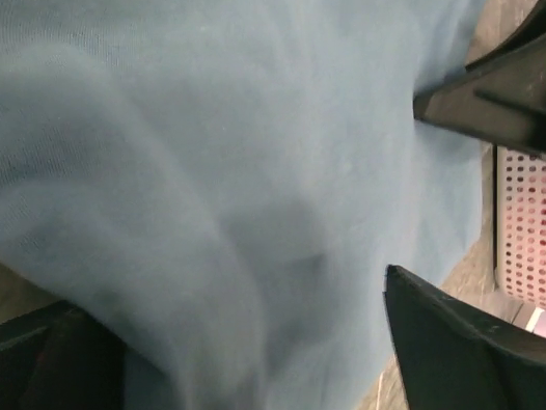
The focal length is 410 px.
how far past pixel (98, 298) is pixel (506, 174), depth-wise
Tell me briefly.
Answer:
Something like 33.5 cm.
Can you measure pixel (501, 249) to pixel (98, 298)? Tell me briefly.
Answer:
Just about 47.6 cm.
Distance, pixel (506, 174) to pixel (147, 279)? Tell me briefly.
Answer:
Best guess: 44.1 cm.
Could you estimate how far pixel (85, 97) is from the camera? Answer in a sentence.
Answer:
The camera is 10.8 cm from pixel (85, 97).
Checking: how far is pixel (147, 279) from my camera right now? Answer in a sentence.
Answer:
Its depth is about 11.7 cm.
From where the camera stands, is pixel (520, 352) or pixel (501, 249) closer? Answer in a sentence.
Answer:
It looks like pixel (520, 352) is nearer.
How far does pixel (543, 22) lie from the point of view of this shot? Tell me briefly.
Answer:
Maybe 25.9 cm.
